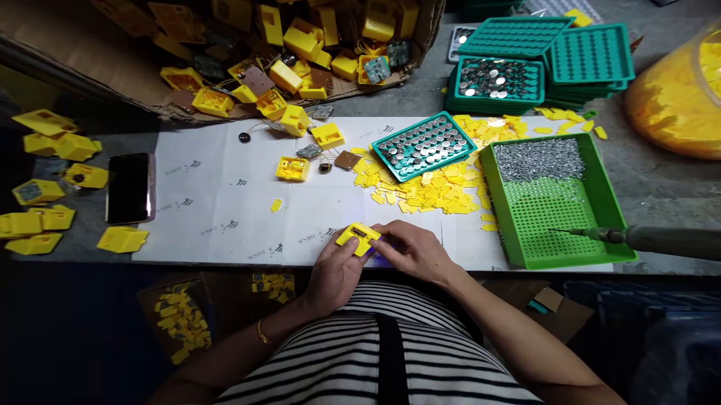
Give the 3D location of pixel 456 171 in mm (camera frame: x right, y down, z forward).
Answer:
(148, -68, 294)

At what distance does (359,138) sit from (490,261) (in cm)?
33.9

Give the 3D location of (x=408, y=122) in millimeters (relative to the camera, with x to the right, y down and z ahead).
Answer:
(75, -184, 314)

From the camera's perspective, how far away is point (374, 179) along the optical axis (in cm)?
29.7

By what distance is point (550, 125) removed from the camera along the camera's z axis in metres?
0.306

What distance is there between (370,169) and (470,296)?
0.865ft

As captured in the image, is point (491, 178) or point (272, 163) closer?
point (491, 178)

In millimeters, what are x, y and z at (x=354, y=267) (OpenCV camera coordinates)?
(-15, 122, 257)

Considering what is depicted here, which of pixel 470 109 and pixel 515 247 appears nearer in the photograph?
pixel 515 247

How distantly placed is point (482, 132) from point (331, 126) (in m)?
0.249

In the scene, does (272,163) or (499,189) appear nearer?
(499,189)

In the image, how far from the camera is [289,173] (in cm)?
30.3

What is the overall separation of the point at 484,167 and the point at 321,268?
0.308 m

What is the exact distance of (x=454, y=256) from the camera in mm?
283

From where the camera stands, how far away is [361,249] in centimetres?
23.3

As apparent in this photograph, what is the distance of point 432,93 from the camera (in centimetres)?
32.3

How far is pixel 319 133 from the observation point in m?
0.298

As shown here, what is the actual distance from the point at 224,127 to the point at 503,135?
48.4 cm

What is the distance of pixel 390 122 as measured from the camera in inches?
12.50

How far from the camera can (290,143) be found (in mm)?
319

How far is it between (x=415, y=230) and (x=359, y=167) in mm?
163
